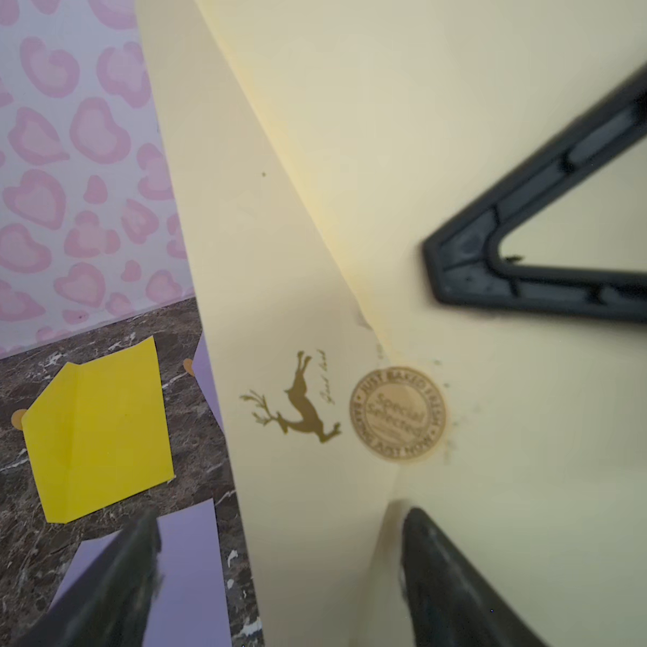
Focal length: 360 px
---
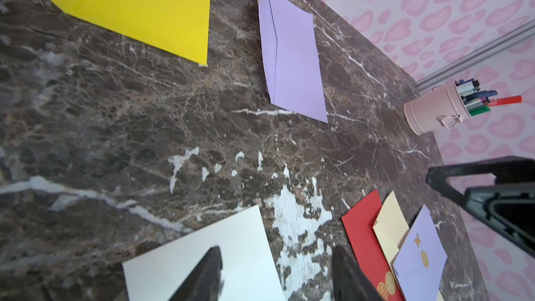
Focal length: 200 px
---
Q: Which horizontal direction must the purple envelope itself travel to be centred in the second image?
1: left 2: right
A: 1: left
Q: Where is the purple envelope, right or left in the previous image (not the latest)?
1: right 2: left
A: 2: left
